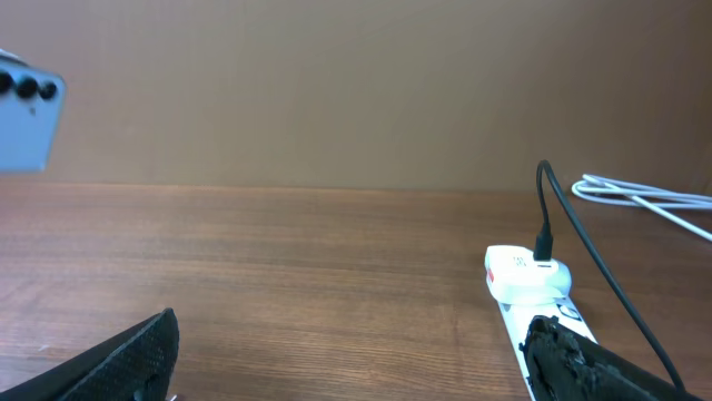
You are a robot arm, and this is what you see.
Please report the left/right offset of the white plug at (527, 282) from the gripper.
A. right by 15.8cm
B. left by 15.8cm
A

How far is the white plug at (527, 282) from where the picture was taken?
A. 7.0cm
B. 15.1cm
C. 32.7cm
C

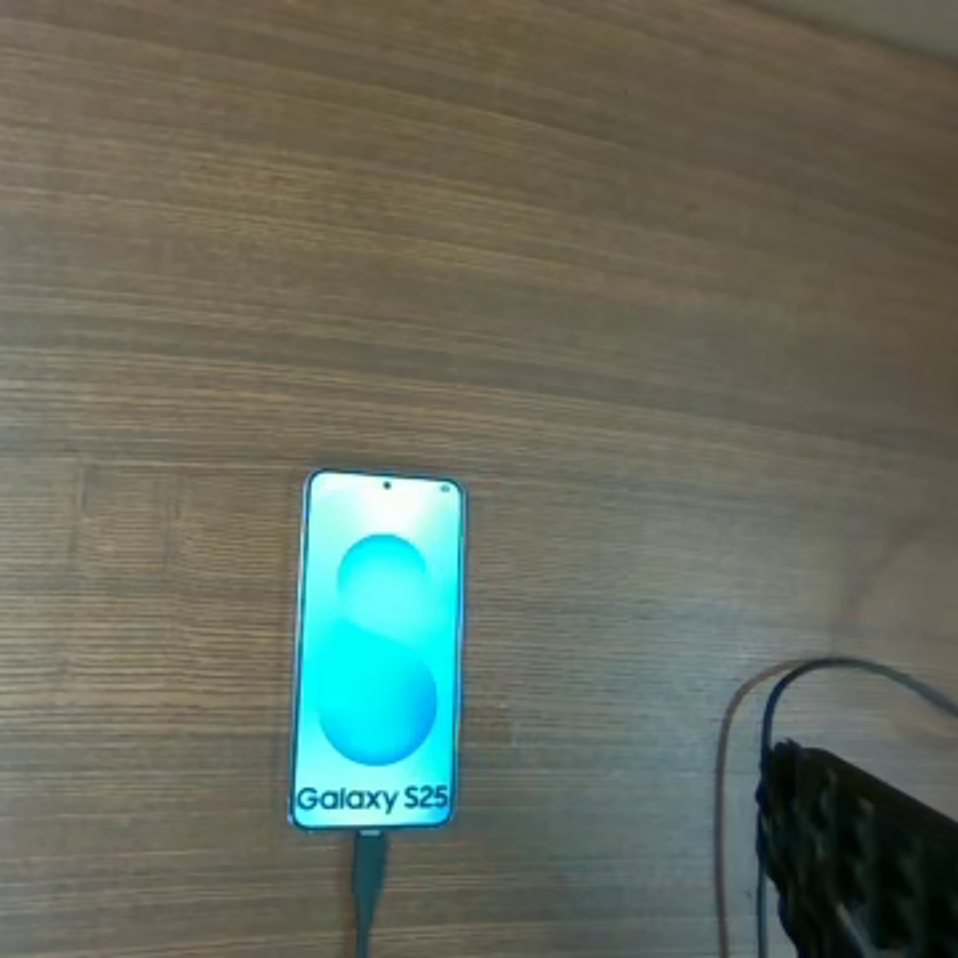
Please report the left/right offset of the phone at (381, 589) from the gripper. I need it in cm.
Right by 0.3cm

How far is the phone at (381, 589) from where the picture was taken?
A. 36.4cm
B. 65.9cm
A

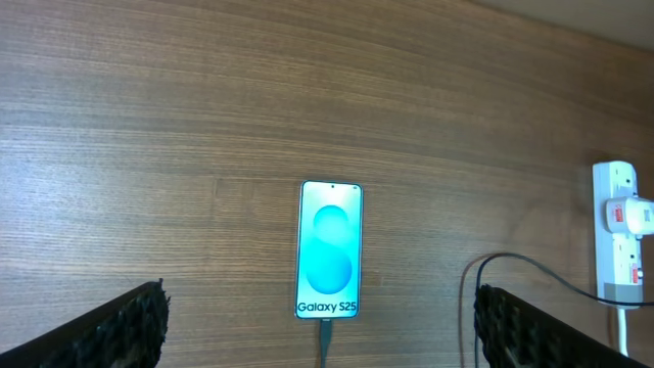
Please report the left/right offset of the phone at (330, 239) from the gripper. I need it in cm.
Right by 0.3cm

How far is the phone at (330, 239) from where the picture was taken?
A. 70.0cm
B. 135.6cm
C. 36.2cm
C

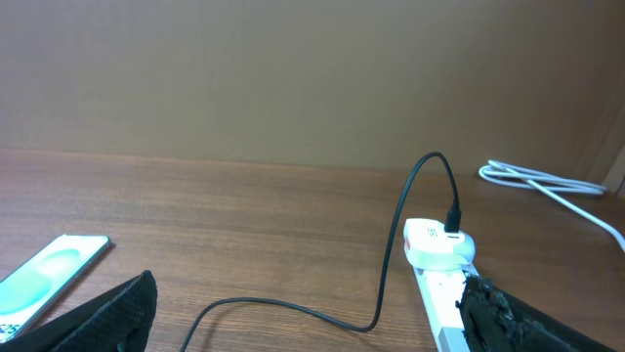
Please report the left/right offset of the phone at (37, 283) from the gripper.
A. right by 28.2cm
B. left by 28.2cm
B

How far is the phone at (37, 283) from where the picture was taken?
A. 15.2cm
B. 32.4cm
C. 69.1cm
B

